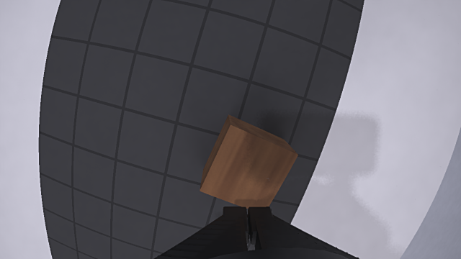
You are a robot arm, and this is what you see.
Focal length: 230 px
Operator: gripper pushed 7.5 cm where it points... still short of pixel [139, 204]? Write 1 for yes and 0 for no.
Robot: 0
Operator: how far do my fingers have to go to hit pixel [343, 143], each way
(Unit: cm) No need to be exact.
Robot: Should be 7 cm to the right, 2 cm up and 5 cm forward.
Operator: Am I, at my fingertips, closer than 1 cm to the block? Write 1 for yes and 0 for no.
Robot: 0
